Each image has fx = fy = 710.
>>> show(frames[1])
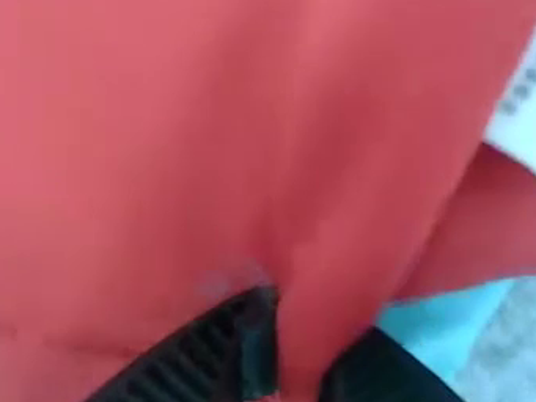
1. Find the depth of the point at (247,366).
11.9 centimeters.
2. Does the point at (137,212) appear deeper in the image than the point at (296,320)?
yep
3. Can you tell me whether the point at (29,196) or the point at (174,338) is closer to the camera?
The point at (174,338).
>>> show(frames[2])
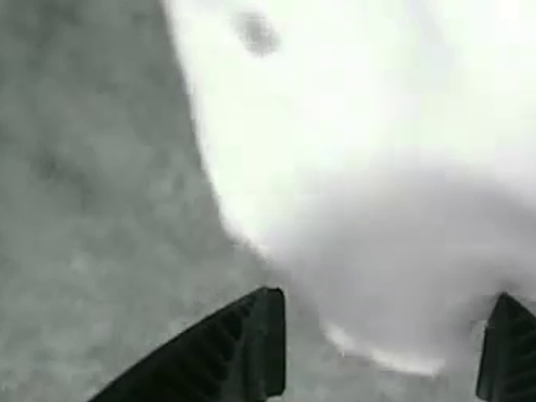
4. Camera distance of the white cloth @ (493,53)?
9.8 centimeters or so.
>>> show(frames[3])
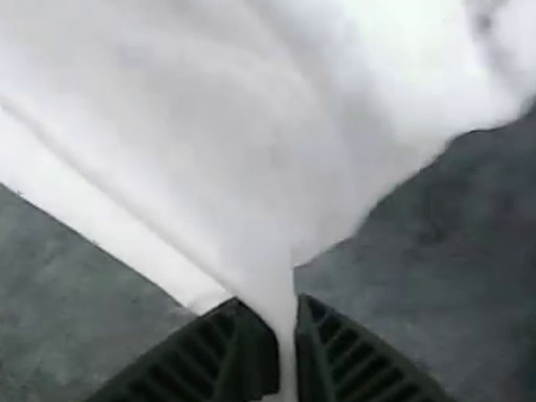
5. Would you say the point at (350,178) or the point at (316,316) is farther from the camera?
I'd go with the point at (350,178).
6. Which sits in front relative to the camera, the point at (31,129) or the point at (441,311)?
Closer: the point at (31,129)
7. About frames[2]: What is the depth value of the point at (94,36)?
I'd estimate 10.8 centimeters.
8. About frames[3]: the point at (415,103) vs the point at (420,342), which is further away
The point at (420,342) is the more distant one.
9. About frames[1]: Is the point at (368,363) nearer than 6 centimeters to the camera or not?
nope
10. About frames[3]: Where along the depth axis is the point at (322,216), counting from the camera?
17.4 centimeters or so.
